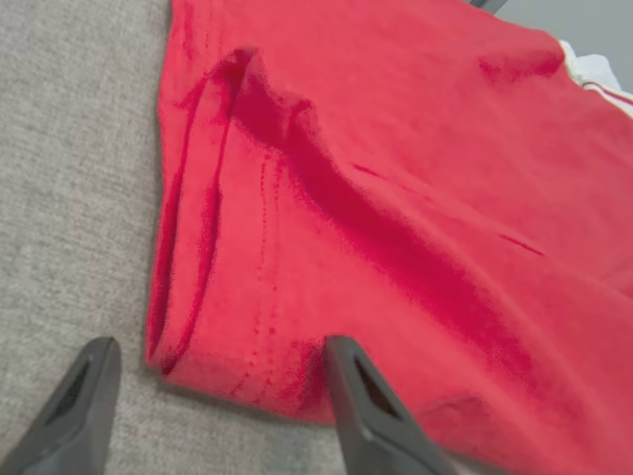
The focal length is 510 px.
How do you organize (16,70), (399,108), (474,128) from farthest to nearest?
(474,128) → (399,108) → (16,70)

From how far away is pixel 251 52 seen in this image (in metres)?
0.136

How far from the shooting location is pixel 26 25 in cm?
12.5

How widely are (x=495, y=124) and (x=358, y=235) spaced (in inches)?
4.35

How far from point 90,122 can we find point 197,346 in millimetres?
64

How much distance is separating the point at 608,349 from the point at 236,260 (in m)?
0.123

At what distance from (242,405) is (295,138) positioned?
69mm

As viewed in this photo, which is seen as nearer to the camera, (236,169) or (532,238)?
(236,169)

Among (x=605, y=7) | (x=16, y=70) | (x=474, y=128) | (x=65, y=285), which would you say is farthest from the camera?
(x=605, y=7)

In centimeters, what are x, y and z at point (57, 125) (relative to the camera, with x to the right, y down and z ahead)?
(-6.0, -2.6, 11.4)

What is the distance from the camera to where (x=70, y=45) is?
0.130 m

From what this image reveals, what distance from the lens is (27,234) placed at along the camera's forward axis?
0.097m

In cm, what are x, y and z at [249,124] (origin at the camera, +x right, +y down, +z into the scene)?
(-1.8, -2.9, 13.5)

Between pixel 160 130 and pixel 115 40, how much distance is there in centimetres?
3.3

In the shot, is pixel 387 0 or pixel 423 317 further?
pixel 387 0

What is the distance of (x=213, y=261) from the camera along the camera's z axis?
0.105 meters

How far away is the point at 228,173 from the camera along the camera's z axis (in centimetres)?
12.2

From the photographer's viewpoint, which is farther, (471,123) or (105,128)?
(471,123)

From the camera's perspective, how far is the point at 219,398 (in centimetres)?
10.2

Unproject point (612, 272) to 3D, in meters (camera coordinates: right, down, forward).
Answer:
(0.110, 0.014, 0.210)

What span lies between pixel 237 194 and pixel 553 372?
0.307 ft

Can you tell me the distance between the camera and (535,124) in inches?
9.60

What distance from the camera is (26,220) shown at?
9.8 centimetres
